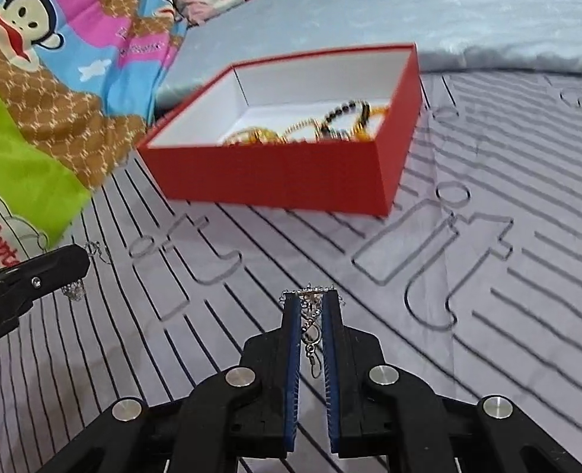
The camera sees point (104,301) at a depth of 282 mm.
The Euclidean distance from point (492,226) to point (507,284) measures 48 mm.
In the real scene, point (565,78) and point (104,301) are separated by 537 mm, point to point.
